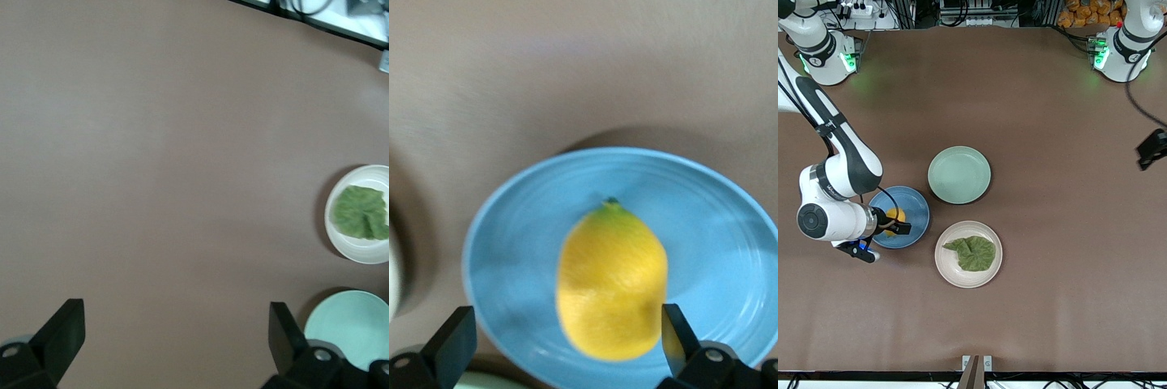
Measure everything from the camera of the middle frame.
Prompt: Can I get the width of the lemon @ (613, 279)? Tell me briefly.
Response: Roughly 59 mm.

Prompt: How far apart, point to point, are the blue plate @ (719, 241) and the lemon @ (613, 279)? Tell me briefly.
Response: Looks like 79 mm.

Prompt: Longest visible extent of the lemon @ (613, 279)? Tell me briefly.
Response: Approximately 87 mm.

